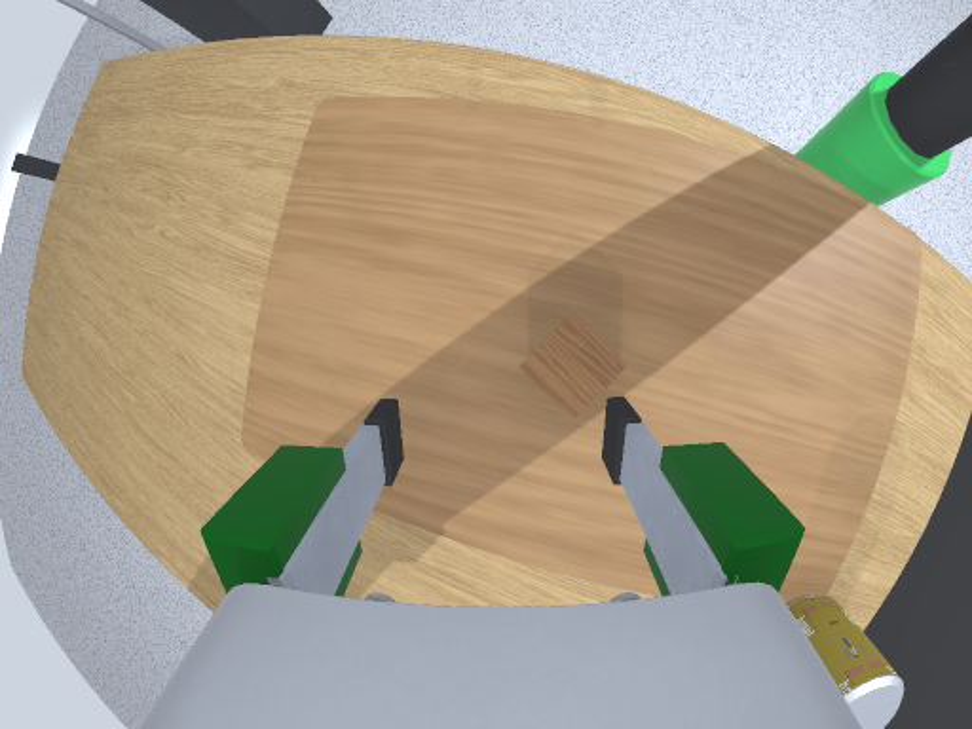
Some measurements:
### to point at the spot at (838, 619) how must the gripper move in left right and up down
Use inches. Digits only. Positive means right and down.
[9.0, 6.1]

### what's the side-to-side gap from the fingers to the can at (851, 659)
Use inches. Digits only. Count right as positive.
8.2

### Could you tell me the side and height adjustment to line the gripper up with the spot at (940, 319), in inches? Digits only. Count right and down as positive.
[13.1, -1.5]

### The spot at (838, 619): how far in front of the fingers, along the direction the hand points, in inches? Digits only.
0.5

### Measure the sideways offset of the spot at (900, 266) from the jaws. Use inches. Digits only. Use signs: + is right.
11.2

